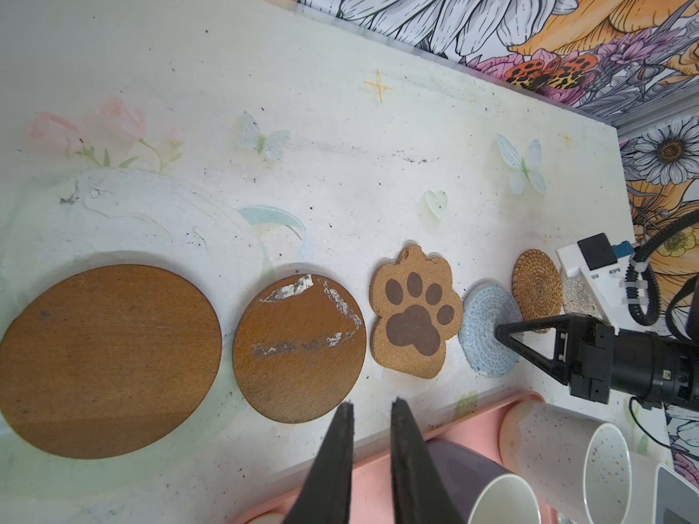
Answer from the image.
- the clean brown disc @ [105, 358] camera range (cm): 18.4
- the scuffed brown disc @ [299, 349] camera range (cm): 23.9
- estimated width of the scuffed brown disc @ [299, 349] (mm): 108
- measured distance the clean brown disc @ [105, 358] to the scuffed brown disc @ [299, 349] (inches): 4.8
